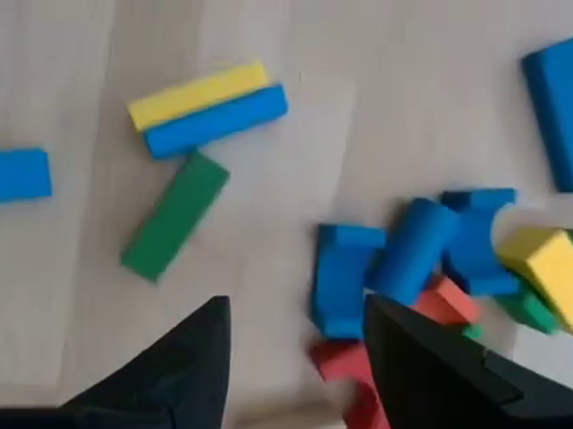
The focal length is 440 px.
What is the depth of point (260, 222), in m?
0.26
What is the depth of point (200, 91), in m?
0.22
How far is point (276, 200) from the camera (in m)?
0.26
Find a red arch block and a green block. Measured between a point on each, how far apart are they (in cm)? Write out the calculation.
Red arch block: at (340, 361), depth ≈ 24.4 cm
Green block: at (162, 236), depth ≈ 23.7 cm
Offset in the image plane ≈ 11.9 cm
Depth offset = 24.4 − 23.7 = 0.7 cm
Straight-line distance = √(offset in the image plane² + depth offset²) = √(11.9² + 0.7²) = 11.9 cm
